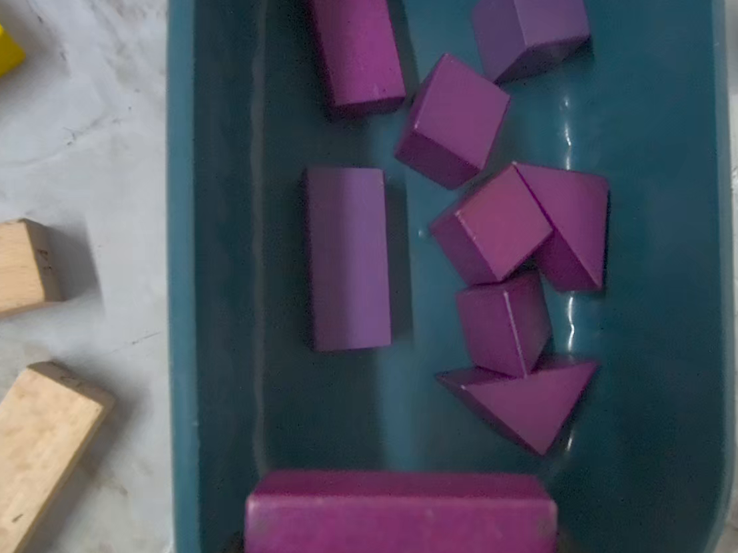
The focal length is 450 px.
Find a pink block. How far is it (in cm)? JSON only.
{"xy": [491, 227], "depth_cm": 15.8}
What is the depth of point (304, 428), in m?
0.167
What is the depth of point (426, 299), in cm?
18.2
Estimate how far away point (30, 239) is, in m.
0.134
